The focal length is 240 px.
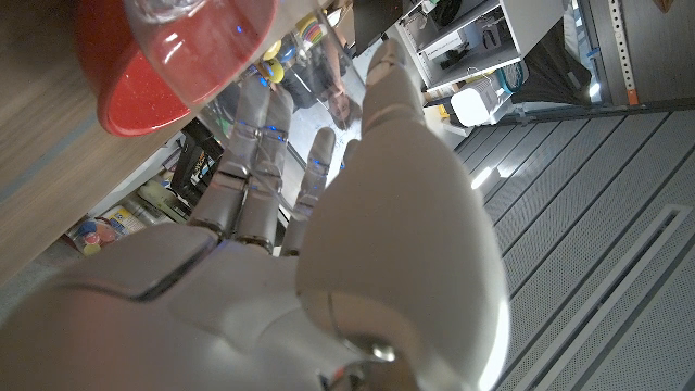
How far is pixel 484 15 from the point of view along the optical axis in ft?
5.664

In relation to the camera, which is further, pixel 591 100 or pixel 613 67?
pixel 591 100

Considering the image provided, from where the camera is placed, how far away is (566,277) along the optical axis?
4.188 feet

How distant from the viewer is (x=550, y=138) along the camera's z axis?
201.7cm

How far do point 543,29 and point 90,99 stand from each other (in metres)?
2.261

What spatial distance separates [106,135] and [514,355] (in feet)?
5.388

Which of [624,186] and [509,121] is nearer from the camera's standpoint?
[624,186]

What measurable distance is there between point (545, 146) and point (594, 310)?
52.91 inches

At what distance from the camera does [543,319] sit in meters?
1.209

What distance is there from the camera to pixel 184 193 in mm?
699

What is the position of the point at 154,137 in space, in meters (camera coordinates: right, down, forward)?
(-0.326, -0.102, 0.417)

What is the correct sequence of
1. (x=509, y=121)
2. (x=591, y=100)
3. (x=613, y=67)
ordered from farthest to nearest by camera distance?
1. (x=509, y=121)
2. (x=591, y=100)
3. (x=613, y=67)

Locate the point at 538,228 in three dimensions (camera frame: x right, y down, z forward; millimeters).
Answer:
(1265, 164, 1559)

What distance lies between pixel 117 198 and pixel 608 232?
2233 millimetres

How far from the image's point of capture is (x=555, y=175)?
5.726ft

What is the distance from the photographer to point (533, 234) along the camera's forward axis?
1550 mm

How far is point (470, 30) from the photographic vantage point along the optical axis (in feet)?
6.115

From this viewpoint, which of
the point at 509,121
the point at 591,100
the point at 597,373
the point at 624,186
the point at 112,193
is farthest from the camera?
the point at 509,121

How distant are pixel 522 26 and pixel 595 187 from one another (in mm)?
1035

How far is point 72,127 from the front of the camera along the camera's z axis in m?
0.233

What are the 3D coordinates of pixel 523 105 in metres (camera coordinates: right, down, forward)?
(1.749, -0.851, 2.323)

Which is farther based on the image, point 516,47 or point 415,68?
point 415,68

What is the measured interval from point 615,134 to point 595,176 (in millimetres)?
390
